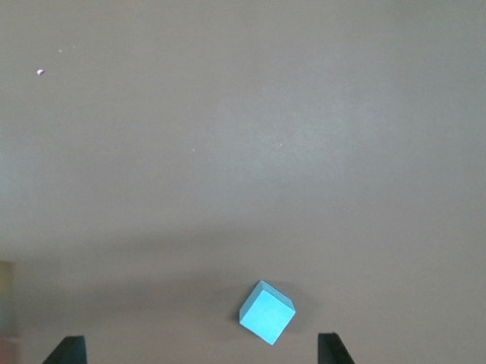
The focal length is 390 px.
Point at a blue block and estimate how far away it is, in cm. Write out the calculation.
Position in the image: (266, 313)
Endpoints: (247, 299), (286, 326)
Apparent size = sqrt((286 - 247)^2 + (326 - 299)^2) = 47 px
True size ≈ 6.7 cm
Distance = focal length * true size / apparent size = 390 * 6.7 / 47 = 55.6 cm
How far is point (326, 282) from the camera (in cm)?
62.0
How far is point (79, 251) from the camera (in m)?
0.63
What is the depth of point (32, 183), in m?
0.62
